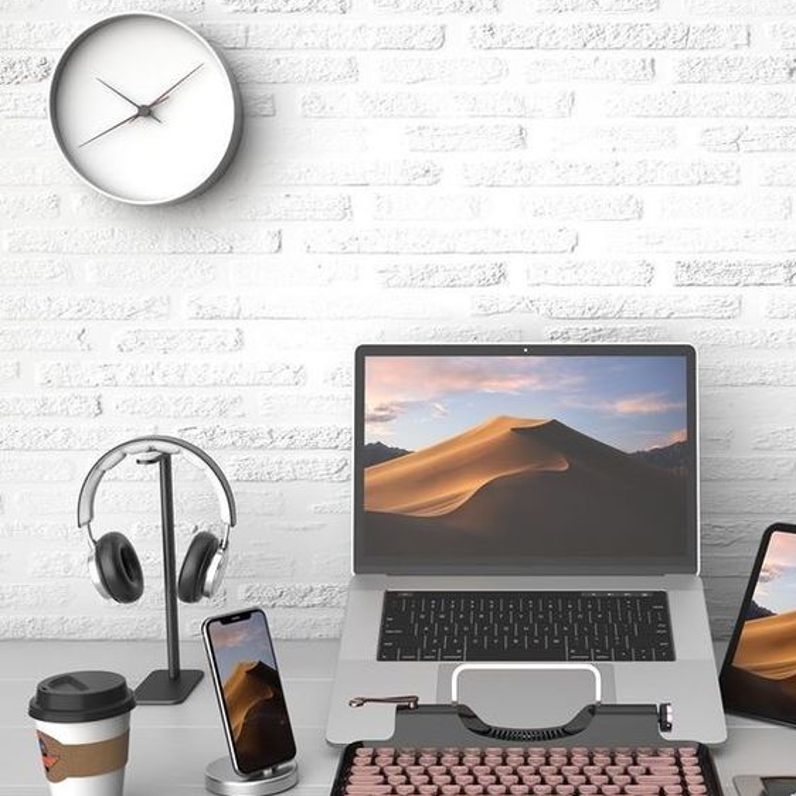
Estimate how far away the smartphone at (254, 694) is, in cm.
126.6
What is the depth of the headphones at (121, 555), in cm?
148.7
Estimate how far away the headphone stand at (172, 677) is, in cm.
157.6
